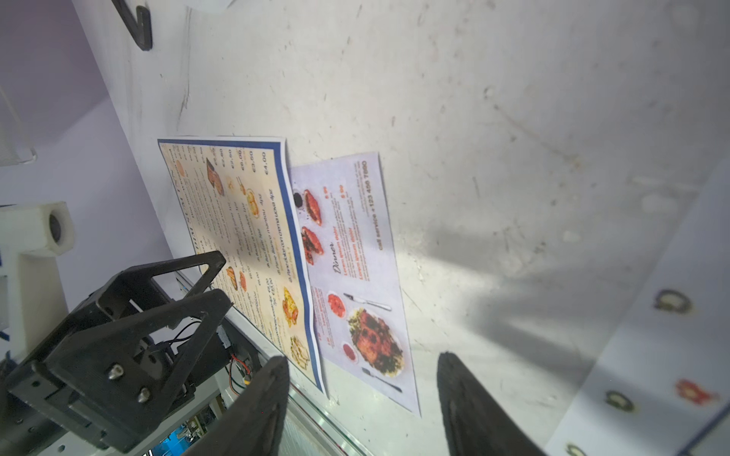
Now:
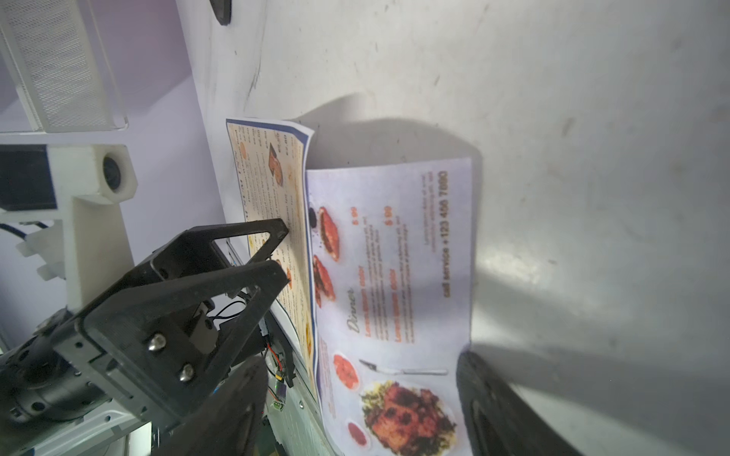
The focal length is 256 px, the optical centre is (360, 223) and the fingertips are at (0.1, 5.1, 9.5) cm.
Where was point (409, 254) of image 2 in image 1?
[356, 217]
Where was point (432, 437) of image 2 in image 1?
[389, 356]
